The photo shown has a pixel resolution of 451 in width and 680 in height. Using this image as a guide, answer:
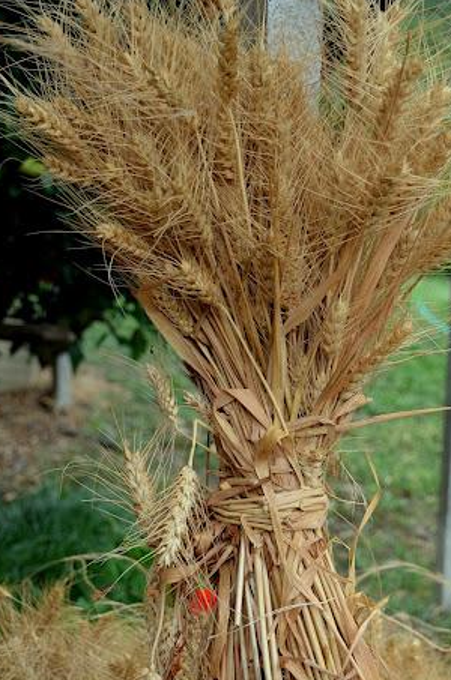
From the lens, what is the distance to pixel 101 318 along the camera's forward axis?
12.2ft

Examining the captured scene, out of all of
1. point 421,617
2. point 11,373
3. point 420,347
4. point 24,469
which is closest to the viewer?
point 420,347

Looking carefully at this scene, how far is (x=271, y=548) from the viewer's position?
122 centimetres

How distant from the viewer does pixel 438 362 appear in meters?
7.88

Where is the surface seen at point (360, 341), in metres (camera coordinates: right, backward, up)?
(0.16, -1.27, 0.00)

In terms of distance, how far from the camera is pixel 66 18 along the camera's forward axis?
1266 millimetres

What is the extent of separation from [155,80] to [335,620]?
666 millimetres

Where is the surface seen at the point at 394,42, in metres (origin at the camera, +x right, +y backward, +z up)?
(0.21, -1.27, 0.36)

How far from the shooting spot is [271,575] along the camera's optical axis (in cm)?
122

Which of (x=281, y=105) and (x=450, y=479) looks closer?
(x=281, y=105)

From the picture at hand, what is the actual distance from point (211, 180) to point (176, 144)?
6 cm

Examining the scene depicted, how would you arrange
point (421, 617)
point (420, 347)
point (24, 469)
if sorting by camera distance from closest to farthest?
point (420, 347), point (421, 617), point (24, 469)

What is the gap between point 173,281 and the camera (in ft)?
3.97

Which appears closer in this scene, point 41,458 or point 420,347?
point 420,347

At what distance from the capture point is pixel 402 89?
1135 millimetres

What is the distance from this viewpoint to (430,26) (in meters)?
1.33

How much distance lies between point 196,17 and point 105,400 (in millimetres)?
5167

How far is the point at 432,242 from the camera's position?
1.25 m

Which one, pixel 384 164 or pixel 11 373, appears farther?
pixel 11 373

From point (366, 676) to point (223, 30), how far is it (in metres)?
0.77

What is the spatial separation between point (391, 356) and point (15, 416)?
4.92 metres

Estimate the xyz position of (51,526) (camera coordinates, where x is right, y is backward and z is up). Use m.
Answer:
(-0.55, -3.31, -0.59)

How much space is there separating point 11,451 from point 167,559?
14.9ft
